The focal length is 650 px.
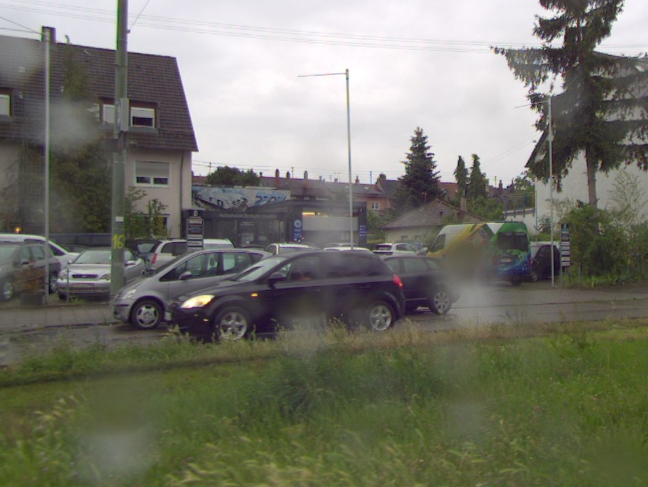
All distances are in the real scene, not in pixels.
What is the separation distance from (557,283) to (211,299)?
16.7m

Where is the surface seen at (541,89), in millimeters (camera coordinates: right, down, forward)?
(9410, -6375, 27125)

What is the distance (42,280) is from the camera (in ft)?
55.8

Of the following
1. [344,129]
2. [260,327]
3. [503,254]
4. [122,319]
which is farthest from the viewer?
[503,254]

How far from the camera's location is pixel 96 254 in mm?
19979

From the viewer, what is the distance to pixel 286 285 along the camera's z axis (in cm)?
1079

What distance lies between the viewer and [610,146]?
2496 centimetres

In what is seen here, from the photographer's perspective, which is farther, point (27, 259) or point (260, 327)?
point (27, 259)

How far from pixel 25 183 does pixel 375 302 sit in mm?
26211

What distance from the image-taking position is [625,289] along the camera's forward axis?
858 inches

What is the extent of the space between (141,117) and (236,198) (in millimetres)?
8948

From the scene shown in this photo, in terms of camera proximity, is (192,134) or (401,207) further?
(401,207)

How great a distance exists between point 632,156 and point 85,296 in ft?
90.2

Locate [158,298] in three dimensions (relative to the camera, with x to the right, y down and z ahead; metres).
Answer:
(-3.30, 1.06, 13.25)

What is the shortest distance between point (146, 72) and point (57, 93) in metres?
9.97

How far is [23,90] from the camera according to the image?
3287 cm

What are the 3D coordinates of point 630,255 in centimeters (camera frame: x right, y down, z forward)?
(1254, 47, 2568)

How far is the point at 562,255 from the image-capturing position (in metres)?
24.4

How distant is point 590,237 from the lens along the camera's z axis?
24904mm

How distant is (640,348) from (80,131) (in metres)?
30.5

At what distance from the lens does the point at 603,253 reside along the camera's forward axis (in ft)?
83.5

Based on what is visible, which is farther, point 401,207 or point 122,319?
point 401,207

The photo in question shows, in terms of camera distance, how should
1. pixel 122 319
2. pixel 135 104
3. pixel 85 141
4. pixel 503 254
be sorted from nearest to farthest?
1. pixel 122 319
2. pixel 503 254
3. pixel 85 141
4. pixel 135 104
